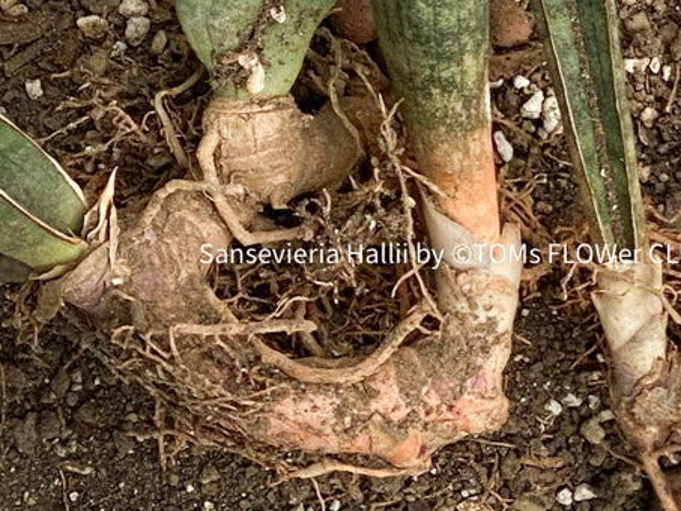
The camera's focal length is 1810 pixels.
> the depth at the dried root seen at (274, 382) (centimeters)? Spell it out.
Forty-two centimetres
> Tell me the distance between the camera and point (439, 301). In centimeters, please. Spell it out.
Forty-three centimetres
> Say the depth of point (36, 170). In centimeters, please. Spell it out.
Forty-one centimetres
> I'd like to know the distance between the dried root seen at (274, 382) and point (286, 36). In centimeters, please. Spell it out.
Eight centimetres
> Give me the direct distance from point (92, 208) to point (36, 170). In centimeters, please. Spell it out.
Two centimetres
> What's the camera depth reading for point (286, 36) (centimeters)? Spell it out.
Forty-three centimetres
> Please tell me the depth of point (92, 208) as seen from the camera. In centimeters, please. Spell it out.
Forty-two centimetres
